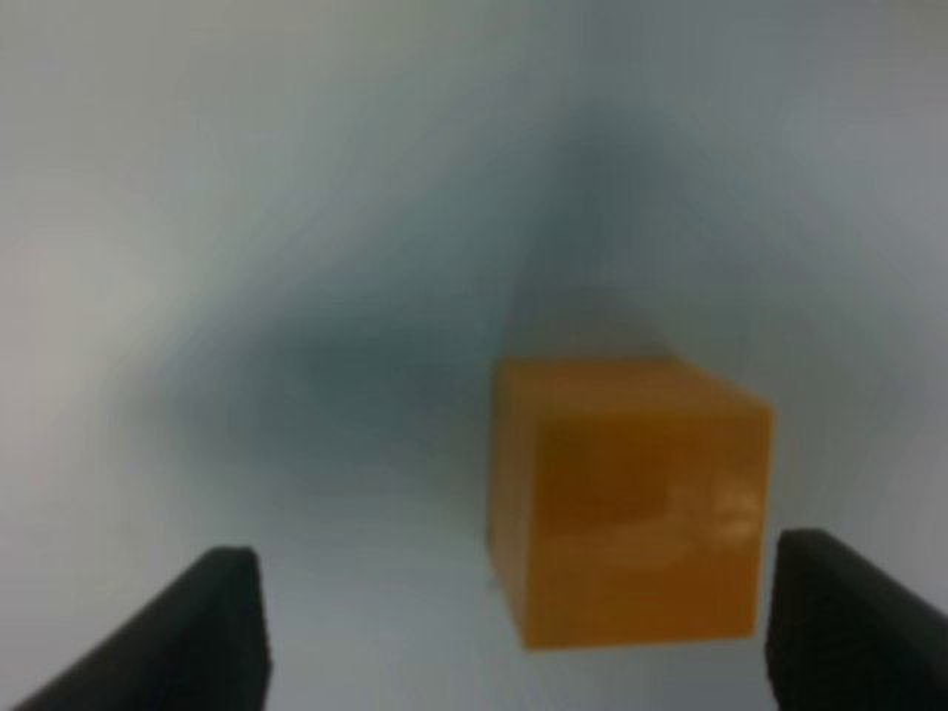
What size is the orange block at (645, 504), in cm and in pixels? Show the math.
True size ≈ 5.1 cm
Edge pixels: (489, 504), (763, 504)
Size in the image = 763 − 489 = 274 px
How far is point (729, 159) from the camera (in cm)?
18.0
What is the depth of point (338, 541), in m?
0.18
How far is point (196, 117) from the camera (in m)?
0.16
